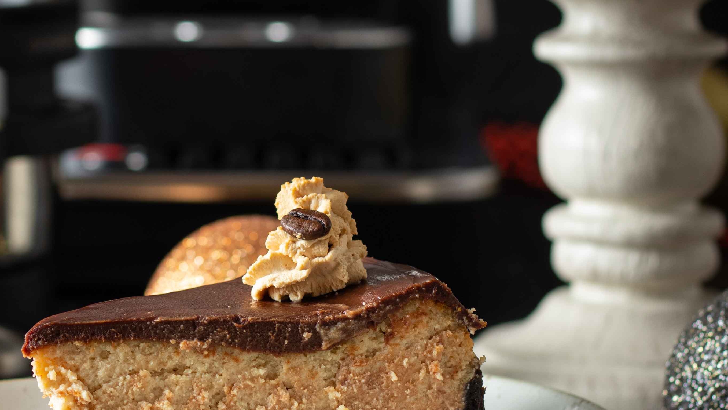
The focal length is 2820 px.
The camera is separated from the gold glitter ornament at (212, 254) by 0.78 m.
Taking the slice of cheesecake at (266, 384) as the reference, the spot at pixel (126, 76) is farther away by 0.35 m.
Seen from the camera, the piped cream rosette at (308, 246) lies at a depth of 0.69 m.
